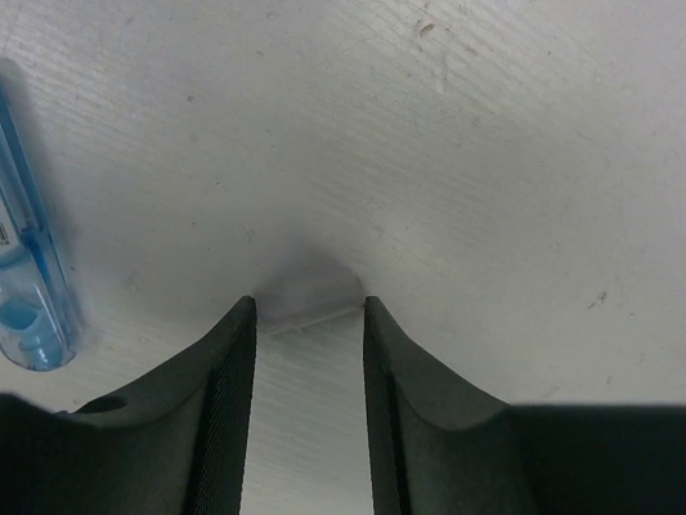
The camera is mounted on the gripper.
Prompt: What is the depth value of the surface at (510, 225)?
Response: About 14.7 centimeters

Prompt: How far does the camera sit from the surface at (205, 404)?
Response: About 8.4 centimeters

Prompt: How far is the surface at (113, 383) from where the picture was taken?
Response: About 15.9 centimeters

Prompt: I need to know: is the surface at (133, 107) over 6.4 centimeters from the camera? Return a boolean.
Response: True

